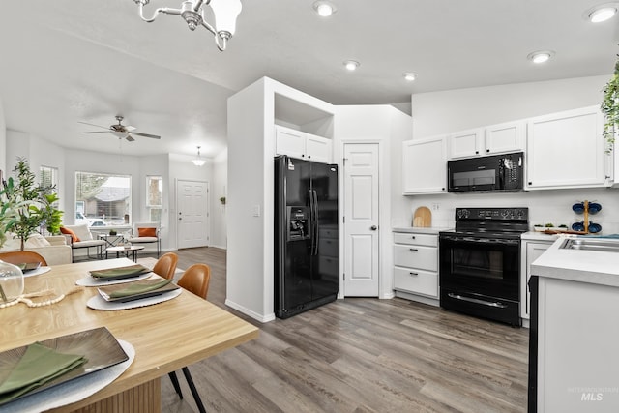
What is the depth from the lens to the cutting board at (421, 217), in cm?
400.0
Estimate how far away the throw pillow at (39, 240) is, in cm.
442.6
